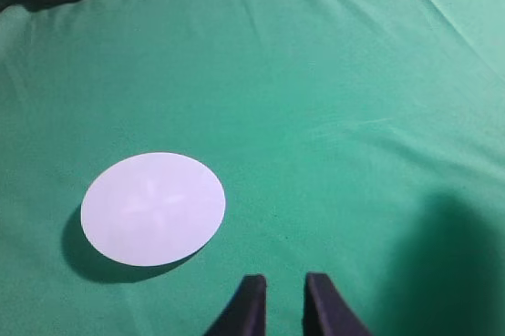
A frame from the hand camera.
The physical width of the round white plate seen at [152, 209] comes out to 11.8cm.
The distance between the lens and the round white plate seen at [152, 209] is 37.9cm.
